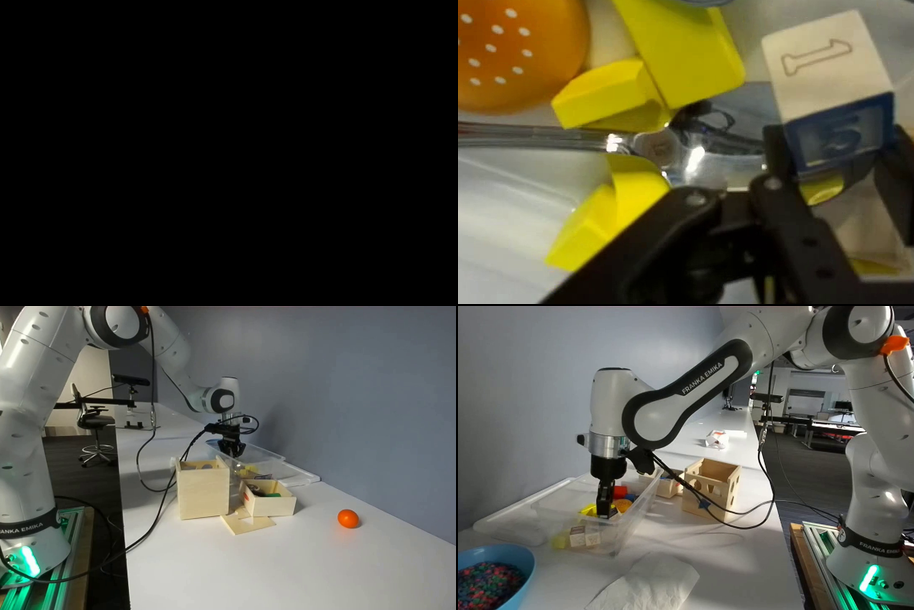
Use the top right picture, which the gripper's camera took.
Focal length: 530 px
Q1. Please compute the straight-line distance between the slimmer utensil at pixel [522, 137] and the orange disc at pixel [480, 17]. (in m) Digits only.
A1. 0.056

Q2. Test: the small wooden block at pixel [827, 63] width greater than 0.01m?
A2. Yep

